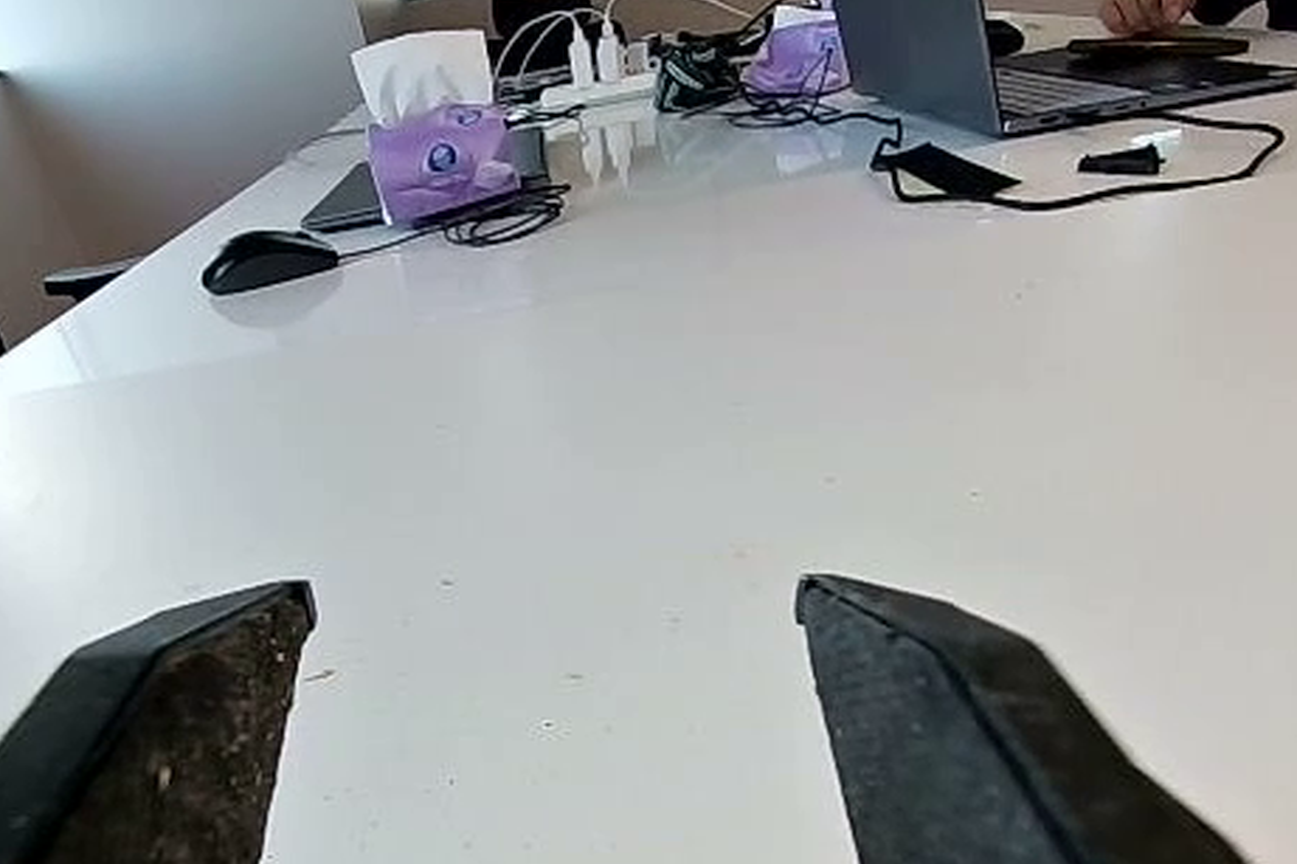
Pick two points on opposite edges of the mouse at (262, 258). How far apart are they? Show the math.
Physical span ≈ 10.6 cm
Edge pixels: (204, 270), (331, 244)
Apparent span = √((331 − 204)² + (270 − 244)²) = 130 px
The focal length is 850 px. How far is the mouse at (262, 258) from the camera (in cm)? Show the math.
Depth = focal length × physical span ÷ apparent span = 850 × 10.6 ÷ 130 = 69.3 cm
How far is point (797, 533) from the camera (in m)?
0.29
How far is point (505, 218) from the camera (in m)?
0.77
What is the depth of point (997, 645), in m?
0.07
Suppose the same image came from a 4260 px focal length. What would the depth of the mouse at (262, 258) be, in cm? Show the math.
Depth = focal length × physical span ÷ apparent span = 4260 × 10.6 ÷ 130 = 347.4 cm
